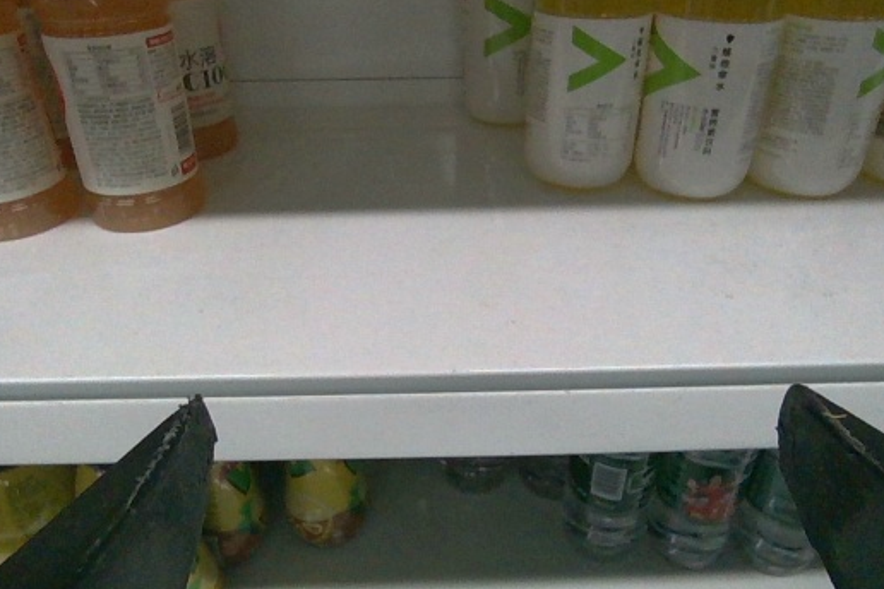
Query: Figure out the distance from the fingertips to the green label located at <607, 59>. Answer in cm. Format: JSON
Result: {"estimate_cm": 31.5}
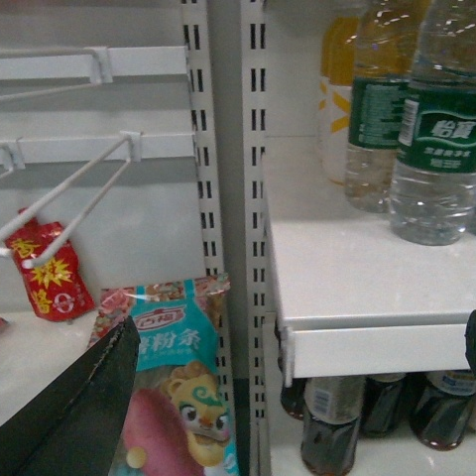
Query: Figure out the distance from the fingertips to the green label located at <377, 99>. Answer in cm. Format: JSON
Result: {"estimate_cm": 27.8}
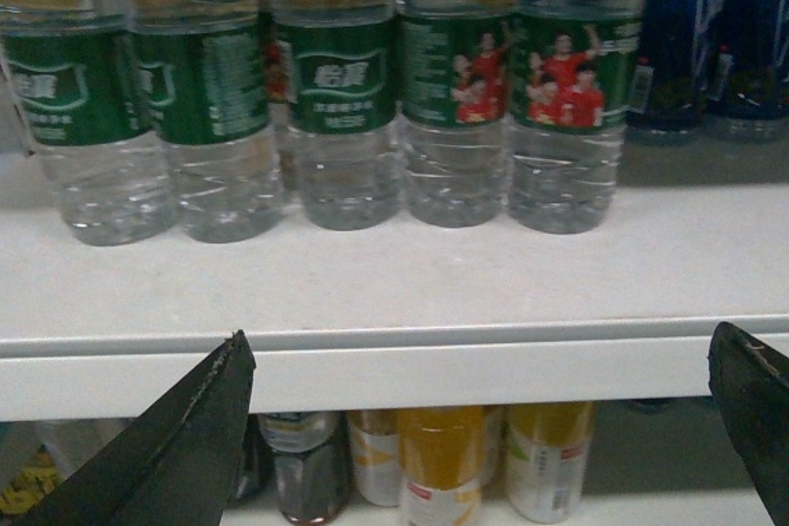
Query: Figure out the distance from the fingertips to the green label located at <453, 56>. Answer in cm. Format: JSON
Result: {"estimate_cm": 20.7}
